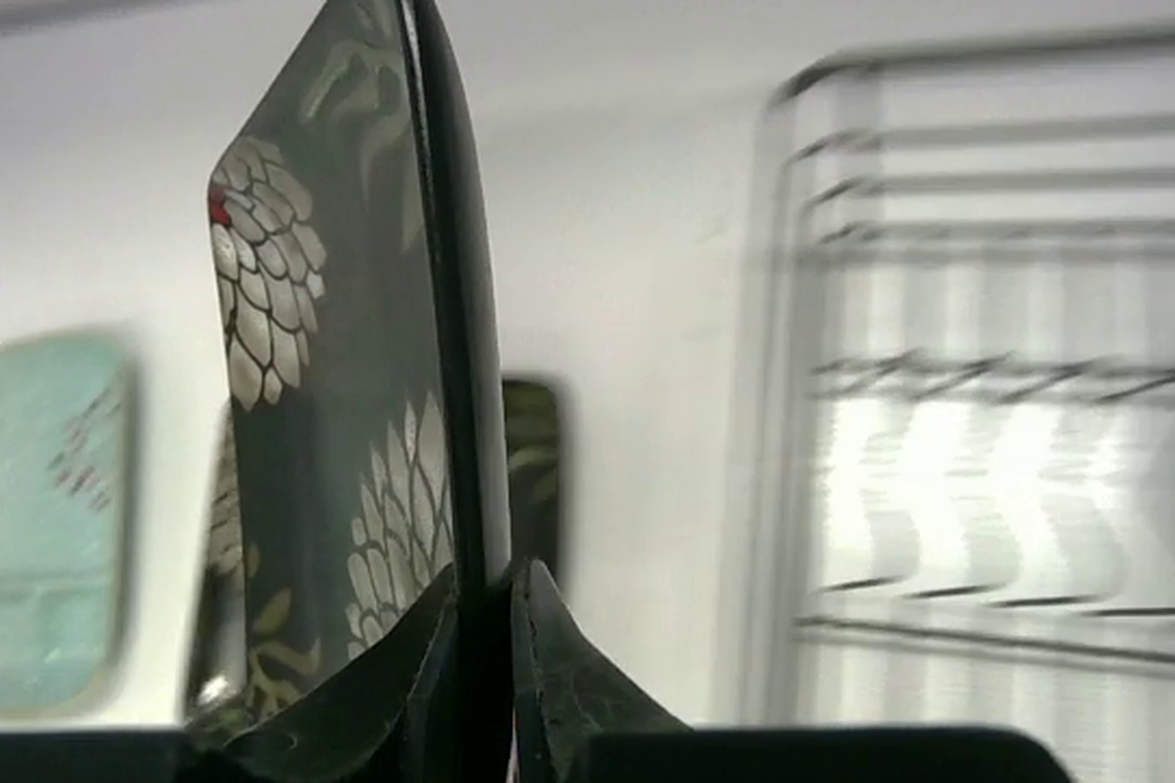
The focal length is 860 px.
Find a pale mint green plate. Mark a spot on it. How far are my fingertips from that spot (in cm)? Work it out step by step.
Where the fingertips would meet: pixel (495, 582), depth ~ 14.9 cm
Pale mint green plate: pixel (24, 589), depth ~ 47.8 cm
Forward = object depth - fingertip depth = 47.8 - 14.9 = 32.9 cm
Right of the fingertips ~ -27.7 cm
Down from the fingertips ~ 4.7 cm
Straight-line distance = sqrt(forward**2 + right**2 + down**2) = sqrt(32.9**2 + (-27.7)**2 + 4.7**2) = 43.3 cm
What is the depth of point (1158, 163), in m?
0.364
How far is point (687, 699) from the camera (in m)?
0.370
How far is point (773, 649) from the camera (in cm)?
36.5
